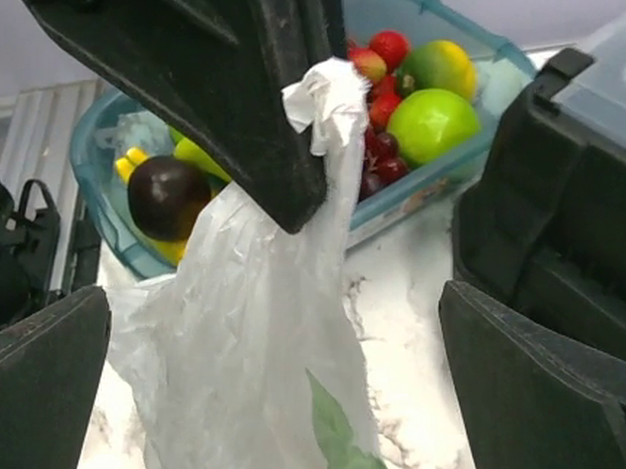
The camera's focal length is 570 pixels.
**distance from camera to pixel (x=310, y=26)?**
0.104 metres.

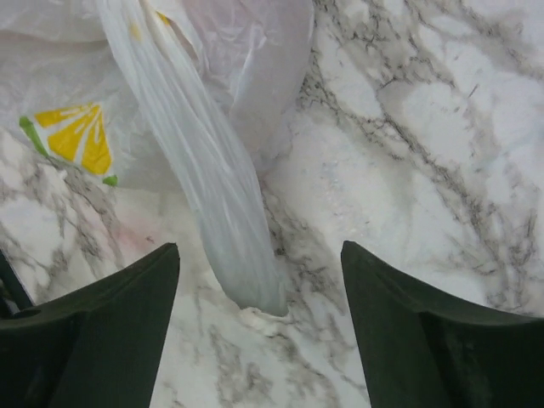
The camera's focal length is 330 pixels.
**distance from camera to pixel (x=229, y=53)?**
0.135 metres.

